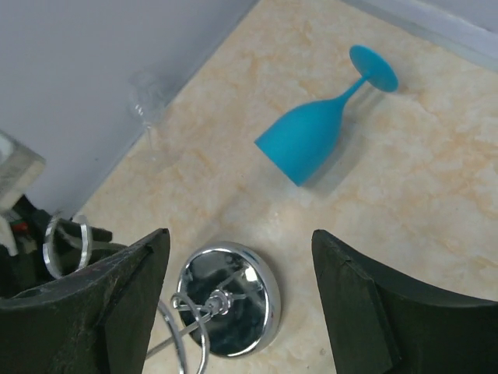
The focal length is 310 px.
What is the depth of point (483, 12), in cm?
34.0
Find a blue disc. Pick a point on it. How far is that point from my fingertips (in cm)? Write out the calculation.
Where the fingertips would meet: pixel (241, 231), depth ~ 14.9 cm
Blue disc: pixel (369, 62), depth ~ 35.5 cm
Forward = object depth - fingertip depth = 35.5 - 14.9 = 20.6 cm
Right of the fingertips ~ 14.5 cm
Down from the fingertips ~ -16.9 cm
Straight-line distance = sqrt(forward**2 + right**2 + down**2) = sqrt(20.6**2 + 14.5**2 + (-16.9)**2) = 30.3 cm
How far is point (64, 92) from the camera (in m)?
0.52
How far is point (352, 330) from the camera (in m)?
0.09
